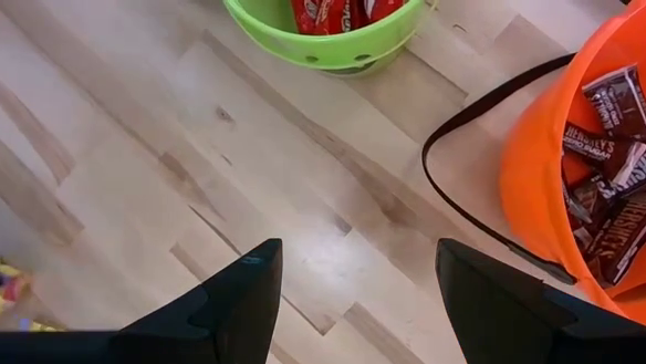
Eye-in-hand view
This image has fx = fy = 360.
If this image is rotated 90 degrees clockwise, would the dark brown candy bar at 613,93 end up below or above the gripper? below
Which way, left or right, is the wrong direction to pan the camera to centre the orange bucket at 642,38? left
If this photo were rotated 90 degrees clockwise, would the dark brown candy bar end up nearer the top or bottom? bottom
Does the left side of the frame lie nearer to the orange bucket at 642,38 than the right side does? no
